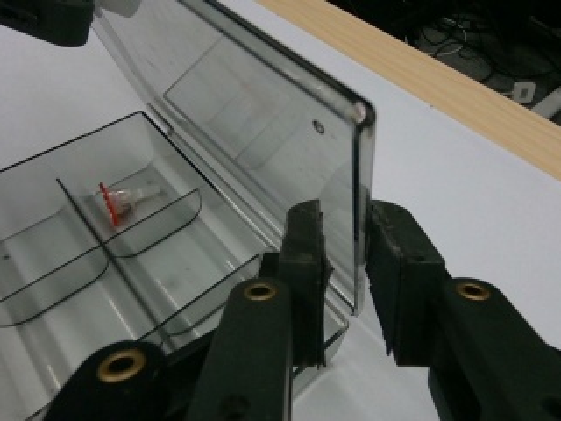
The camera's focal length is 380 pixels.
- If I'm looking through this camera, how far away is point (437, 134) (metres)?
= 0.297
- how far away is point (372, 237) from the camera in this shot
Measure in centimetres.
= 9.3
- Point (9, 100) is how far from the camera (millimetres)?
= 320
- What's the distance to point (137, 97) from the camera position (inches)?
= 12.7
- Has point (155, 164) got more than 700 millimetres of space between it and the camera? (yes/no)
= no
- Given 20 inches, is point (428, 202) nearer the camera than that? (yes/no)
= yes
